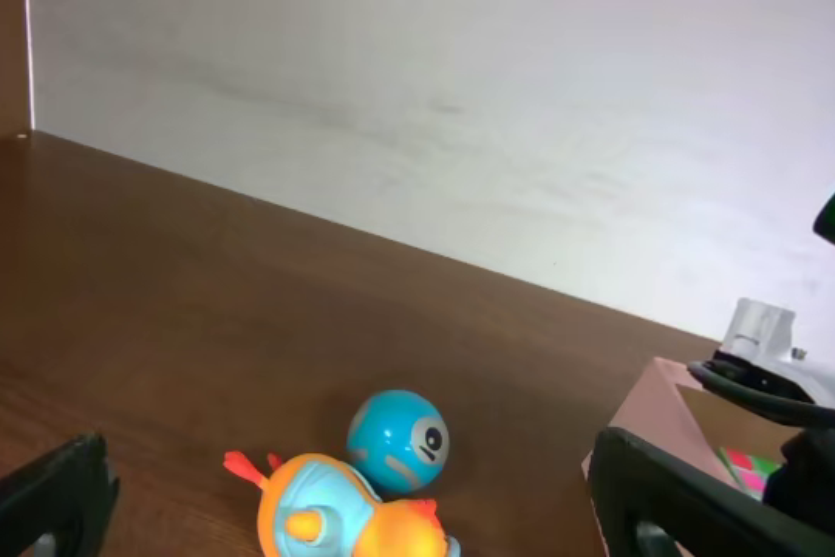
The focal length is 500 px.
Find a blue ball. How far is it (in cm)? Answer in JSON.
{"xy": [398, 432], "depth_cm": 27.2}
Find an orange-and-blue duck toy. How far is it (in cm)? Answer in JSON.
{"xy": [327, 519], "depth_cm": 22.0}
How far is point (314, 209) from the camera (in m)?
0.638
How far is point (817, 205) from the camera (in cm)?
52.0
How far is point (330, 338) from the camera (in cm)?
42.1
